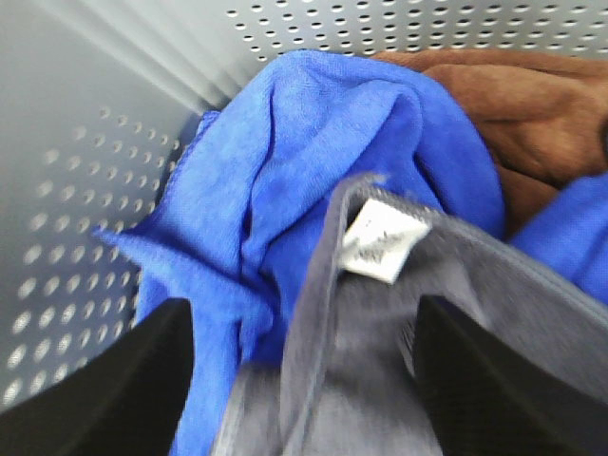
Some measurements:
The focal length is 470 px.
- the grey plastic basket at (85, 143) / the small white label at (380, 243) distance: 10.9 centimetres
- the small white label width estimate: 2.4 centimetres
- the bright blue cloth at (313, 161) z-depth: 19.4 centimetres
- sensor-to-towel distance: 16.5 centimetres
